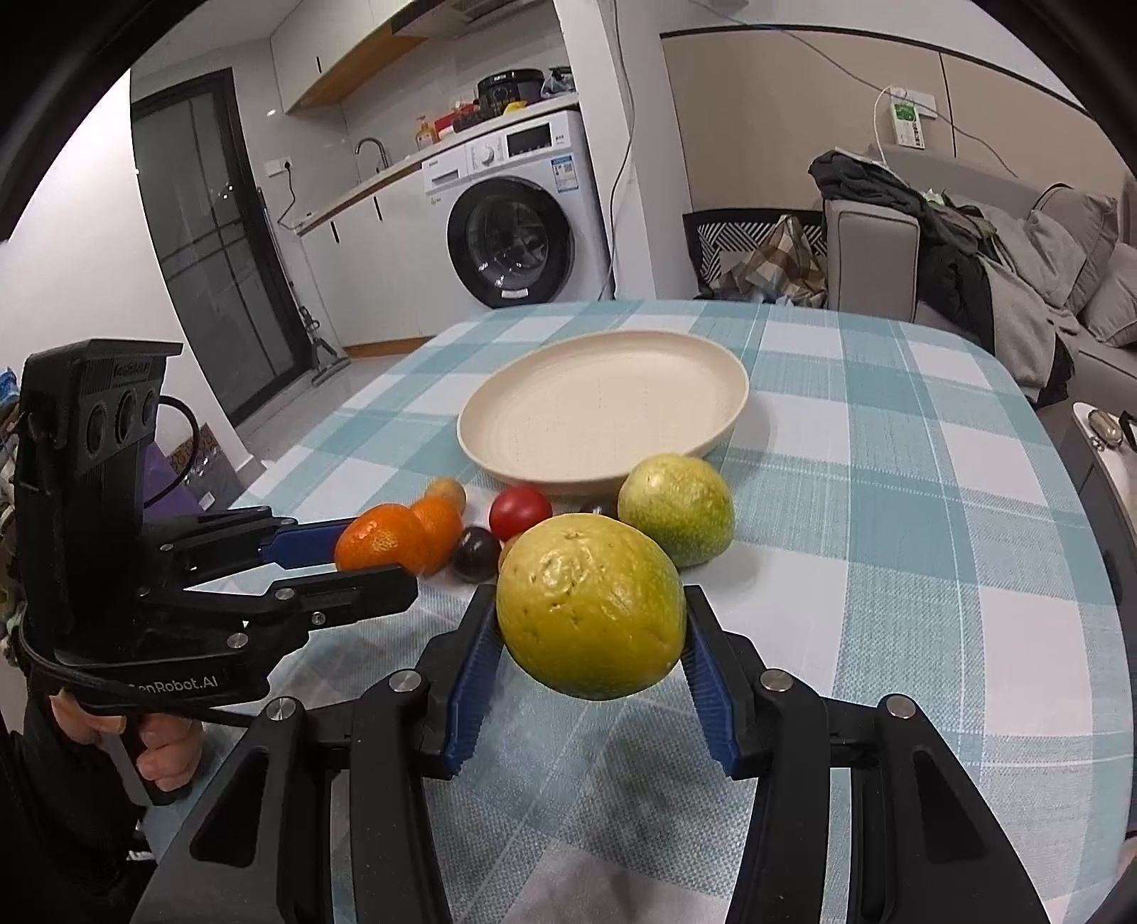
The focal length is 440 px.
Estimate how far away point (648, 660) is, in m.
0.09
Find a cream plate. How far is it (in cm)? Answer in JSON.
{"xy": [562, 421], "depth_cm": 30.1}
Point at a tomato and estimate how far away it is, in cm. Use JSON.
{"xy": [519, 508], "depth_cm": 20.7}
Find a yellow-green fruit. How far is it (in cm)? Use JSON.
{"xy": [590, 598], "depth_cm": 8.7}
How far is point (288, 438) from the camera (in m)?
1.58
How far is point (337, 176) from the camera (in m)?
1.68
